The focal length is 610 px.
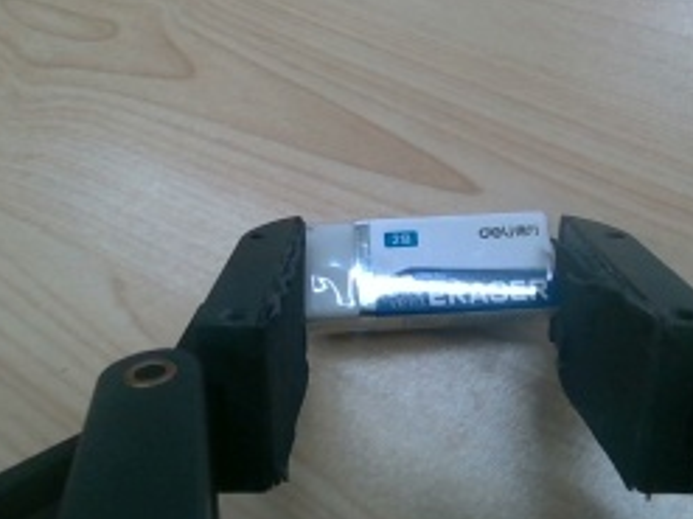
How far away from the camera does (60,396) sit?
116mm

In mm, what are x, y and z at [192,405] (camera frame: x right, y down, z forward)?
(-15, 15, 63)

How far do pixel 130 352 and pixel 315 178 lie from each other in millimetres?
50

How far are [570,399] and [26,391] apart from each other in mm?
98

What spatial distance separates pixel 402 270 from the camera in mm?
91

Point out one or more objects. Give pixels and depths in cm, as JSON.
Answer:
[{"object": "white eraser", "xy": [430, 273], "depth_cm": 9.0}]

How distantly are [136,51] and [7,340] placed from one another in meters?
0.072

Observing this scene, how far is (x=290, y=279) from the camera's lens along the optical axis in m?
0.083

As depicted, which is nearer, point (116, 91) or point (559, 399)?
point (559, 399)

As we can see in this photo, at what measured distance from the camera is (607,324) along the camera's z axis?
7.6 cm

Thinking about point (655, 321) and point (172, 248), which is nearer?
point (655, 321)

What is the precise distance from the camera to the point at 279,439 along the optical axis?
75 millimetres

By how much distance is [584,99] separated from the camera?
130 millimetres

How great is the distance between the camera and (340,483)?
10.5 centimetres

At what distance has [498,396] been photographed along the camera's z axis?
0.108m

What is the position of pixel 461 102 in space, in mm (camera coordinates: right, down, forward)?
(26, -35, 133)

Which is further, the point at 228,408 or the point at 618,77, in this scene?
the point at 618,77
